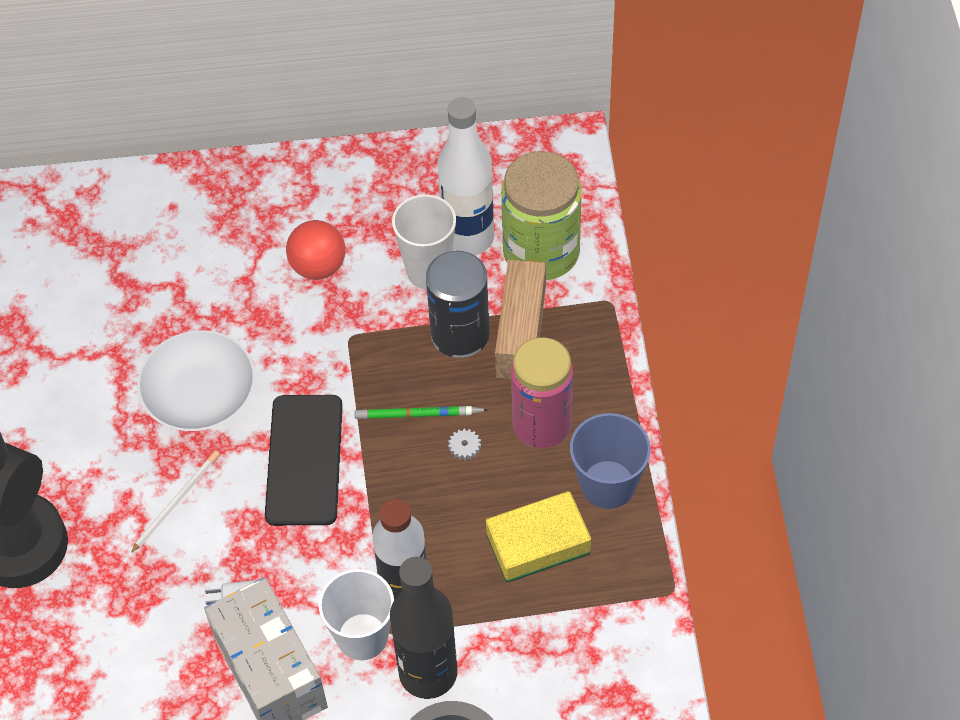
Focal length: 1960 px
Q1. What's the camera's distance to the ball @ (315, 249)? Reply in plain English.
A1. I'd estimate 2.20m.

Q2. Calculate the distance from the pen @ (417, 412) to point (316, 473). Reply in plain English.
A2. The distance is about 0.13m.

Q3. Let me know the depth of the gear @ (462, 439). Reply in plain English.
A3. That's 2.12m.

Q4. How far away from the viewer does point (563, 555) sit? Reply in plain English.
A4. Maybe 2.03m.

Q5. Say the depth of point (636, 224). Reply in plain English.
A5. 3.44m or so.

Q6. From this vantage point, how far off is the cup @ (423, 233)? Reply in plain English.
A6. About 2.23m from the camera.

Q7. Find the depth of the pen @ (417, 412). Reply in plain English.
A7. 2.14m or so.

